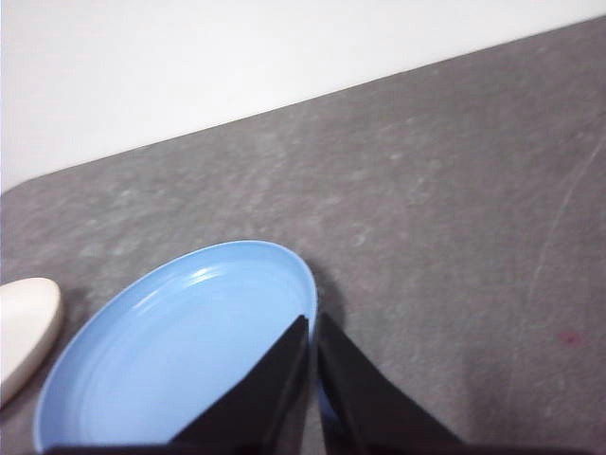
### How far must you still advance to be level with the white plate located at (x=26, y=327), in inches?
9.4in

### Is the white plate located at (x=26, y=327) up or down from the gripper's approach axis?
down

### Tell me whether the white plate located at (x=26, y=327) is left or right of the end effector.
left

